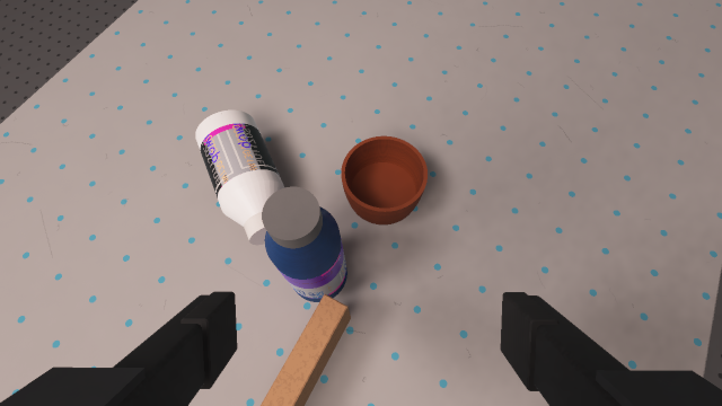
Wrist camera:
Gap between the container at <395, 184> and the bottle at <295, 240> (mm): 32
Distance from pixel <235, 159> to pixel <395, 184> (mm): 134
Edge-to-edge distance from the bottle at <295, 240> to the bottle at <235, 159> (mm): 16
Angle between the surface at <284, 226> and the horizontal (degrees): 0
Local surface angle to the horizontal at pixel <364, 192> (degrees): 0
